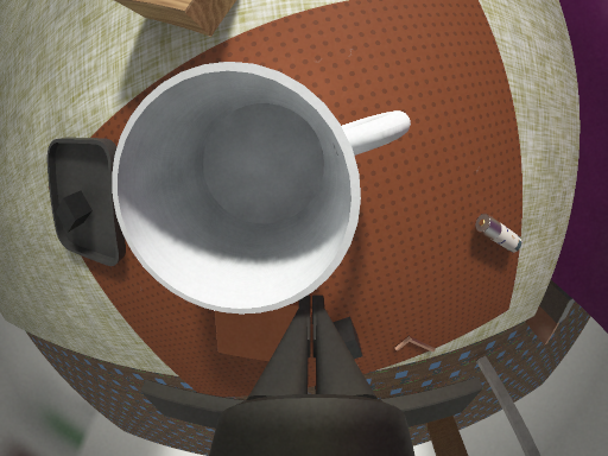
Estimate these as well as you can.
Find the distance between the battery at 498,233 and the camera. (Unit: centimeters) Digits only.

16.5

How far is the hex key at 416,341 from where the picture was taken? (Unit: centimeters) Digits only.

23.1

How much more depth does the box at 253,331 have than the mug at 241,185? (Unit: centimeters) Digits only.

3.3

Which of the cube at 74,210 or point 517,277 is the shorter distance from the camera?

cube at 74,210

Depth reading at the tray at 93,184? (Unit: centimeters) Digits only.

15.8

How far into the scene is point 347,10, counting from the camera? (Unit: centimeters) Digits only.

11.7

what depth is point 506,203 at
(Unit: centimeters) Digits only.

17.4

